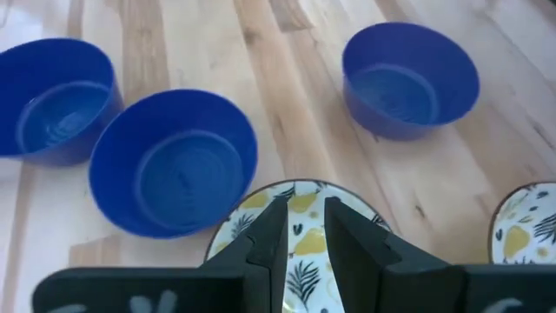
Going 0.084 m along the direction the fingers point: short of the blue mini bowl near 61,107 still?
yes

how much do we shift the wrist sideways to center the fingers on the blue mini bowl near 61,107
0.219 m to the left

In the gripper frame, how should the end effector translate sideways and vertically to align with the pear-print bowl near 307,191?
0.008 m to the right, 0.030 m down

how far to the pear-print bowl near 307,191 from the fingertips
0.076 m

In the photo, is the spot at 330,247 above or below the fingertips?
below

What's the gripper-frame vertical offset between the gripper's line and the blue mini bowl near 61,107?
0.007 m up

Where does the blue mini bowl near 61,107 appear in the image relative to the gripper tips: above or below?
above

